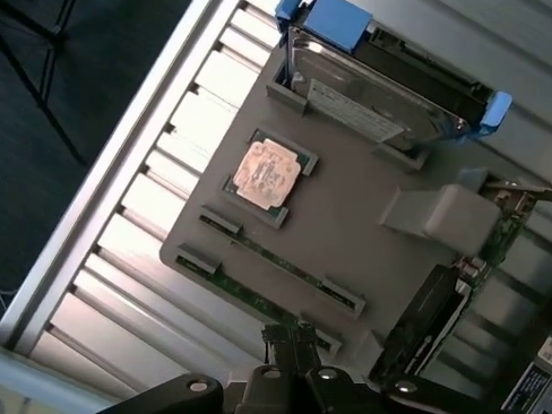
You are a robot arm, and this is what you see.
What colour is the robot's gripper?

The gripper is black.

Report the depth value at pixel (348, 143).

35.4 cm.

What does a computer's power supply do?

It converts mains electricity into the lower DC voltages that the computer's parts need.

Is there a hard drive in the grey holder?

Yes, a hard drive sits in the holder near the top.

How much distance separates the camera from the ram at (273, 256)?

34.9 cm.

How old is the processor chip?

I can't tell the chip's age from a photo.

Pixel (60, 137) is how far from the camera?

112.8 cm.

